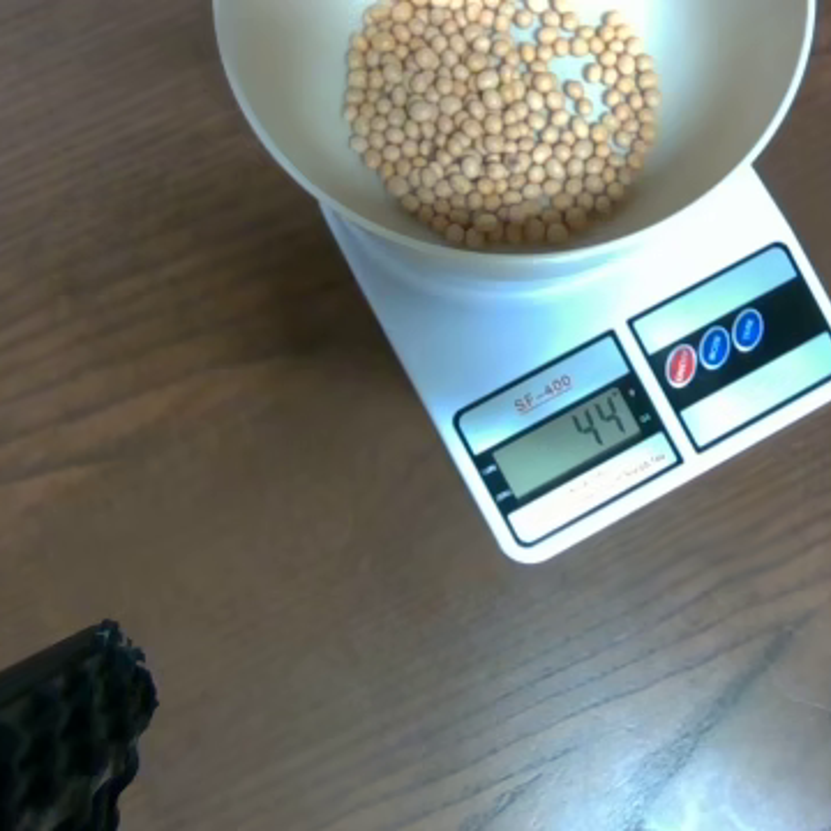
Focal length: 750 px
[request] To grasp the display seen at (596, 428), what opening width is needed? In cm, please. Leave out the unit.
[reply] 2.0
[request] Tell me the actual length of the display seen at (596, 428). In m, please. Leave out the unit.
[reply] 0.052
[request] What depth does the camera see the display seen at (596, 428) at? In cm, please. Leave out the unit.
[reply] 27.2
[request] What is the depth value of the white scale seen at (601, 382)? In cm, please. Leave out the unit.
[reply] 27.3
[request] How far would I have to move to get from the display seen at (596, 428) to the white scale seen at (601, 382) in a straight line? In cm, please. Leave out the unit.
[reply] 1.7
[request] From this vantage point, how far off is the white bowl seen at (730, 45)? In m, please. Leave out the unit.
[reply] 0.236
